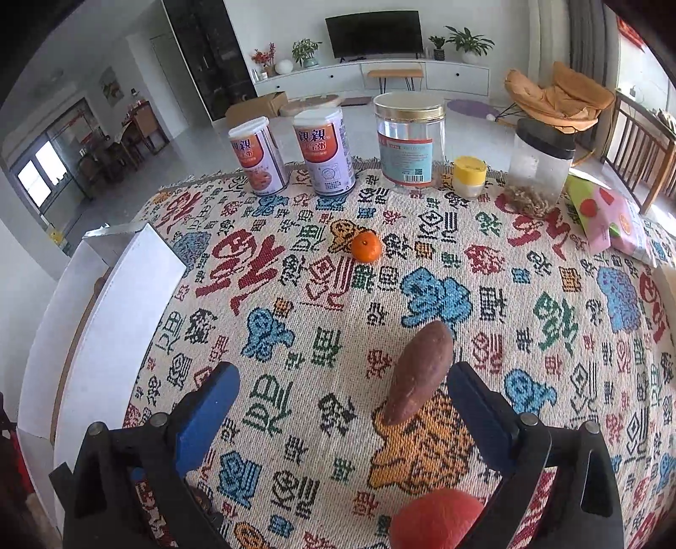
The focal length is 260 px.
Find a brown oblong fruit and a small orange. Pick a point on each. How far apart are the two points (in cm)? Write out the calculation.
Brown oblong fruit: at (426, 359), depth ≈ 17.7 cm
Small orange: at (367, 246), depth ≈ 26.3 cm
Gap across the image ≈ 10.0 cm
Depth gap = 26.3 - 17.7 = 8.6 cm
Straight-line distance = √(gap across the image² + depth gap²) = √(10.0² + 8.6²) = 13.2 cm
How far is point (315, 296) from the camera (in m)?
0.27
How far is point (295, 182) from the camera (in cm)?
39.5
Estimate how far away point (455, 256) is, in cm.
26.2
